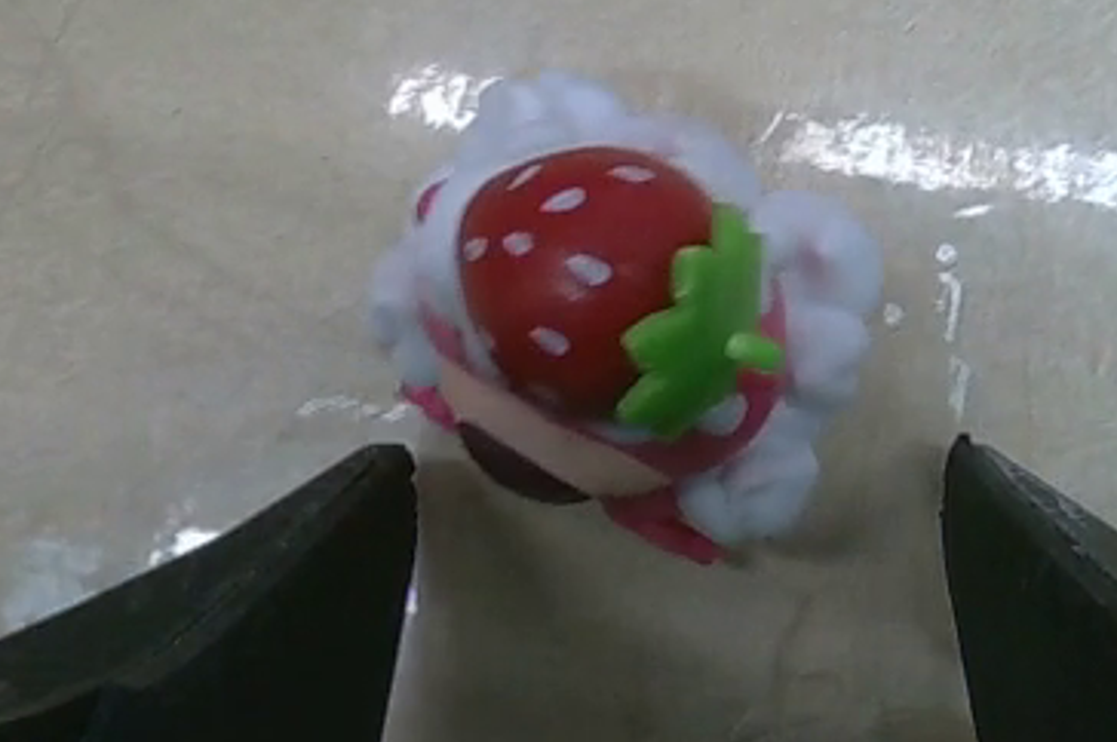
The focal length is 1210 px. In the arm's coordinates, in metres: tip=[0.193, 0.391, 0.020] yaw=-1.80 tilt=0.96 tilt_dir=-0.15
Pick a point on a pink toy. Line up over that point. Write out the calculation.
Pink toy: pixel (633, 326)
Spot straight below the gripper: (675, 476)
Gap right in the image ~ 0.000 m
Gap up in the image ~ 0.016 m
Image right, in the arm's axes = (cos(yaw), sin(yaw)) = (cos(-1.80), sin(-1.80)) = (-0.227, -0.974)
Image up, in the arm's axes = (-sin(yaw), cos(yaw)) = (0.974, -0.227)
Move = gap right * image right + gap up * image up = 0.000 * (-0.227, -0.974) + 0.016 * (0.974, -0.227) = (0.016, -0.004) m
Goal = tip + move = (0.193, 0.391) + (0.016, -0.004) = (0.209, 0.387) m
Distance to move = sqrt(0.016**2 + (-0.004)**2) = 0.016 m
Lined up before moving (within 0.02 m)? 0.016 < 0.02, so yes
